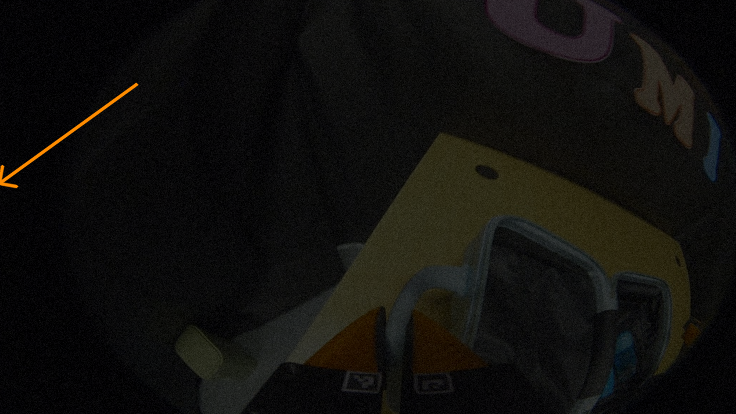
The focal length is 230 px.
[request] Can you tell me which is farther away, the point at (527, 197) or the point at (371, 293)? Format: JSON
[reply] {"estimate": "point at (527, 197)"}
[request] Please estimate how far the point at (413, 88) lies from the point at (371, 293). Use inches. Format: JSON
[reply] {"estimate_in": 19.9}
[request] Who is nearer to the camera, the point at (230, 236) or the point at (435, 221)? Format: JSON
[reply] {"estimate": "point at (435, 221)"}
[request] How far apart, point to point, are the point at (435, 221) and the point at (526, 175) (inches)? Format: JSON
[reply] {"estimate_in": 11.9}
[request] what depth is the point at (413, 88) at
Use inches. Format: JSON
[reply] {"estimate_in": 18.7}
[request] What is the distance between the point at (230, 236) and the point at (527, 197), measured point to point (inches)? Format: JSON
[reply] {"estimate_in": 27.3}
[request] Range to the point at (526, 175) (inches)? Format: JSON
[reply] {"estimate_in": 17.2}
